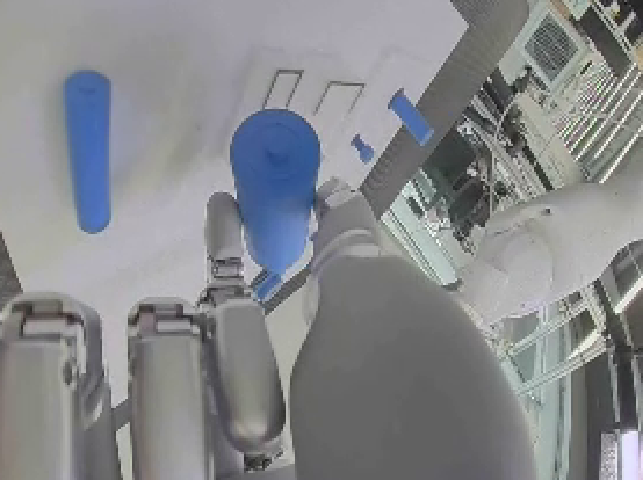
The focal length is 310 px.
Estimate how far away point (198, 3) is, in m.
0.090
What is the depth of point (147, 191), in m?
0.140
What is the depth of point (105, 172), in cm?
9.4
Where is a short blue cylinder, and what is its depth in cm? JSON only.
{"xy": [84, 91], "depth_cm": 7.4}
